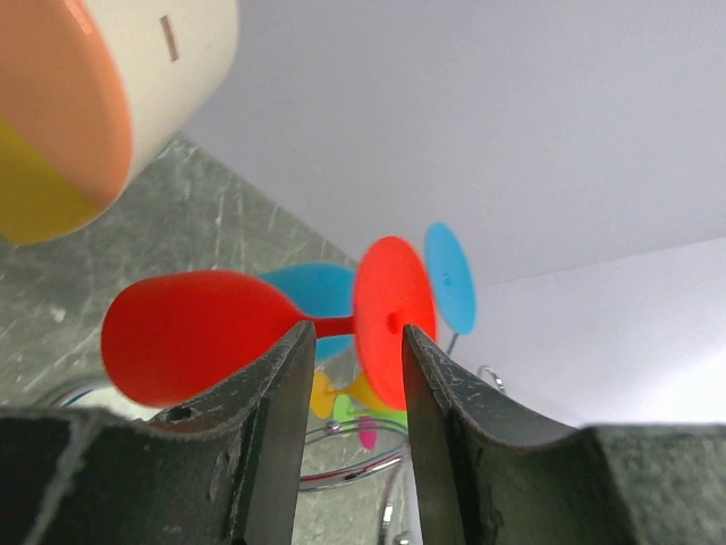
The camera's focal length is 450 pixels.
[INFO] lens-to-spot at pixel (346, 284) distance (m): 0.321
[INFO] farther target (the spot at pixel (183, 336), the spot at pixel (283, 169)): spot at pixel (283, 169)
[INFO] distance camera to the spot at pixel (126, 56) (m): 0.205
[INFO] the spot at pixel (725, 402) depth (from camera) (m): 0.799
